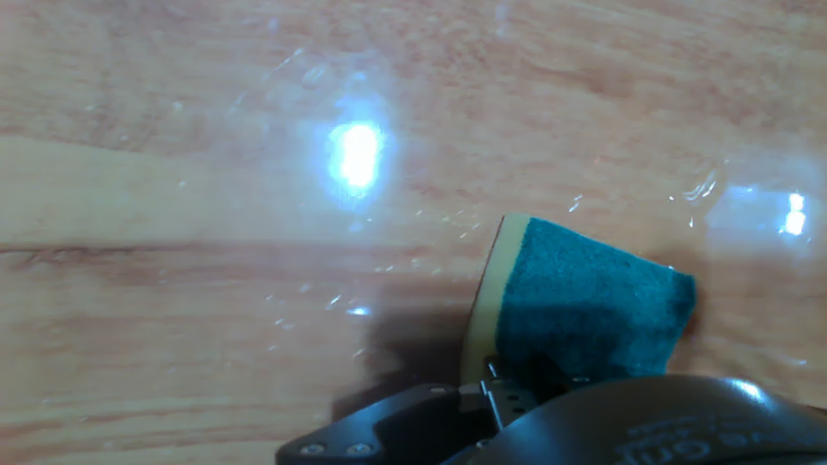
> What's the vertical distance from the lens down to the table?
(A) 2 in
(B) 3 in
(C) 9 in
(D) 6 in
(C) 9 in
